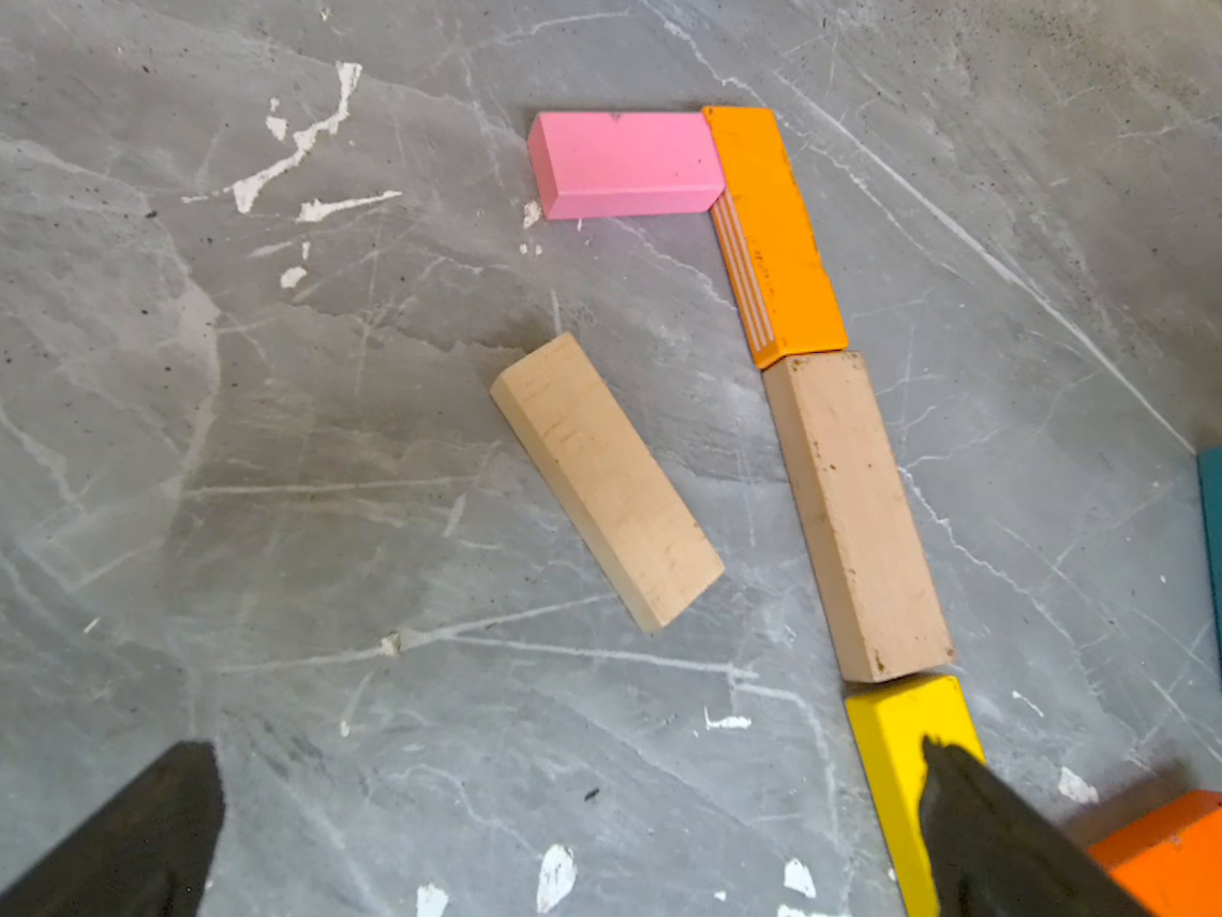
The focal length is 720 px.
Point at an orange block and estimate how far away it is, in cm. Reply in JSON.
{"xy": [789, 310], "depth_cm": 22.8}
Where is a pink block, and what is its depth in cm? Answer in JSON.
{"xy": [617, 163], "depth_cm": 22.6}
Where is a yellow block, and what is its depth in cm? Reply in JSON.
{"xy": [910, 712], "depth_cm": 19.4}
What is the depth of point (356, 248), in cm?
20.6
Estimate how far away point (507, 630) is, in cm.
18.4
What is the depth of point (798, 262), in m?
0.235
